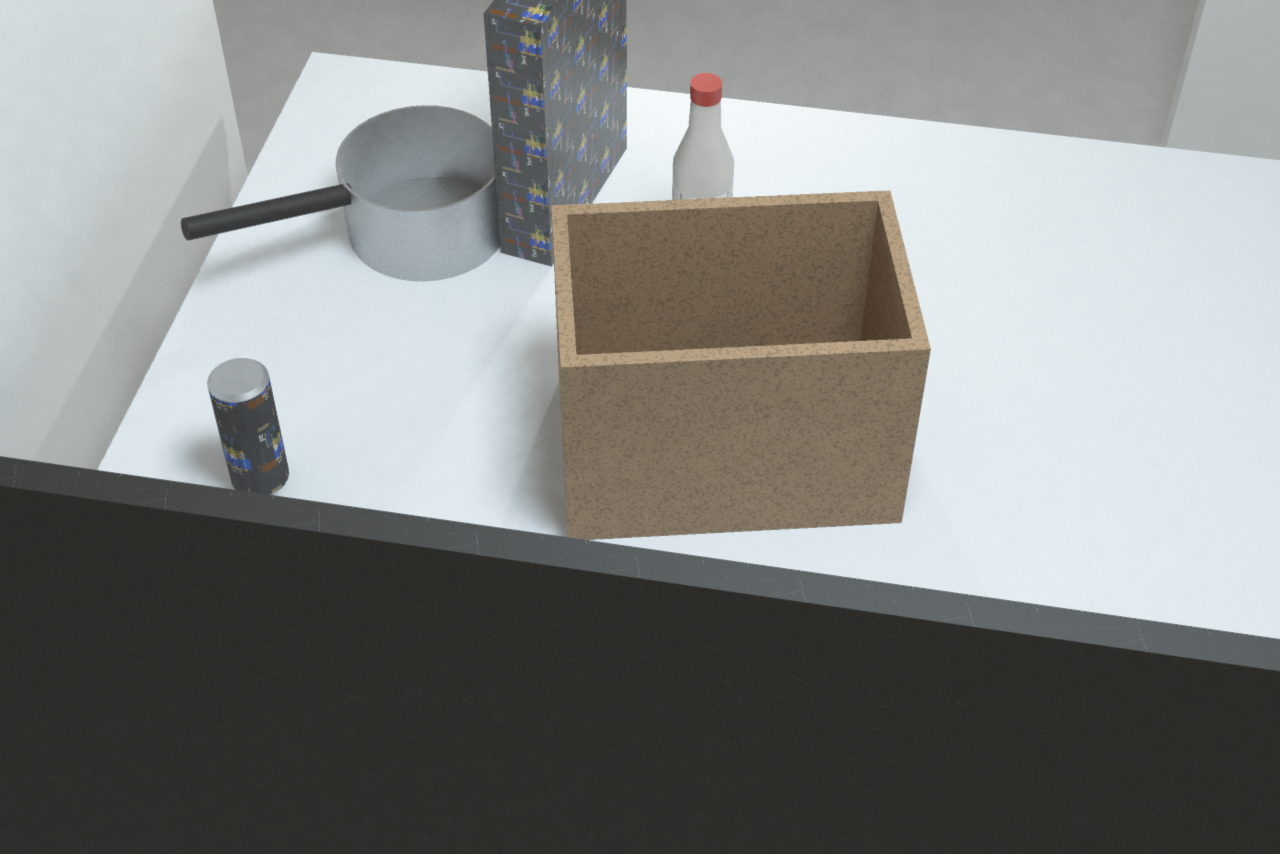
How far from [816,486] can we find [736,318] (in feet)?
0.642

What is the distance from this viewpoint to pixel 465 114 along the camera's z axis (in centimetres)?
188.3

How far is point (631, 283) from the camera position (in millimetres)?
1648

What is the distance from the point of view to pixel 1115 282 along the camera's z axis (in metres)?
1.849

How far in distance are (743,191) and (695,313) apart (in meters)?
0.308

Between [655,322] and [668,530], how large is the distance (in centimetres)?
20.2

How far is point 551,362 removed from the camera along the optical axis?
5.805ft

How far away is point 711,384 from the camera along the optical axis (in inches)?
58.36

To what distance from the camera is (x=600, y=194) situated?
1.941 meters

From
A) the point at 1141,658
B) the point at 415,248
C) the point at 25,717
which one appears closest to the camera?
the point at 1141,658

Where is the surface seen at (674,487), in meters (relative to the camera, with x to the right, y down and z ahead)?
(0.030, 0.052, 1.574)

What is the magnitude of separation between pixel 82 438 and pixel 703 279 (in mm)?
709

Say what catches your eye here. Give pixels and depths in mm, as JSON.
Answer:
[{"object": "box", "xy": [553, 110], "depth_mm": 1739}, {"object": "pot", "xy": [399, 177], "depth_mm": 1945}]

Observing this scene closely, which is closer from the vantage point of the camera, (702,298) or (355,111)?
(702,298)

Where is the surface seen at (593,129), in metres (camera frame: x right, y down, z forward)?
(-0.048, -0.306, 1.868)

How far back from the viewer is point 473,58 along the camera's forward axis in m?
3.484

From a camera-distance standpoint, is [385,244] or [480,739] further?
[385,244]

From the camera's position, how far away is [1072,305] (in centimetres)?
182.6
